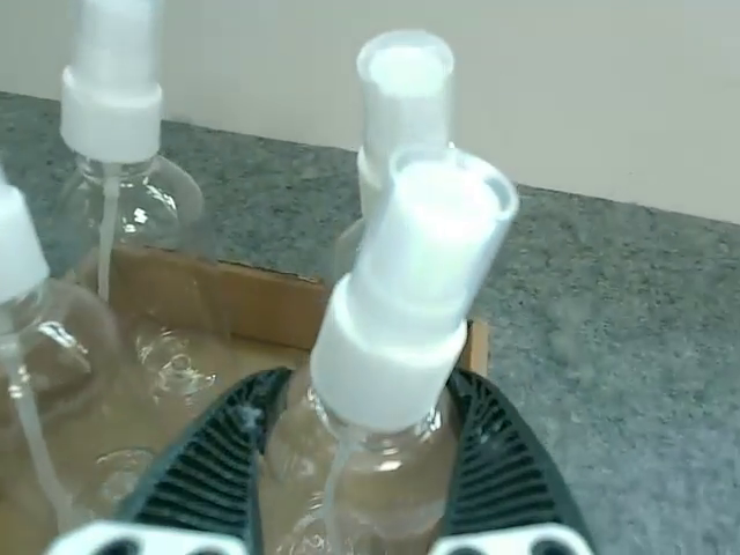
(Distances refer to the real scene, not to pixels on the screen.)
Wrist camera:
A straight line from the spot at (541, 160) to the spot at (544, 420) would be 17 centimetres long.
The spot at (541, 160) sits 32 centimetres from the camera.
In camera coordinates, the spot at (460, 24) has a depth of 28 centimetres.
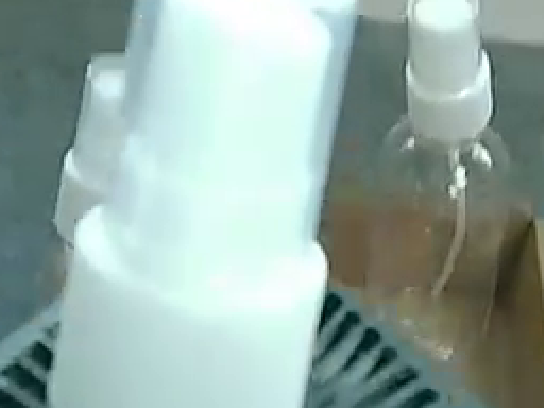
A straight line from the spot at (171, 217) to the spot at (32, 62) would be 39 centimetres long.
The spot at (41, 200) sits 39 centimetres from the camera.
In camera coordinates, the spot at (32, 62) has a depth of 45 centimetres.
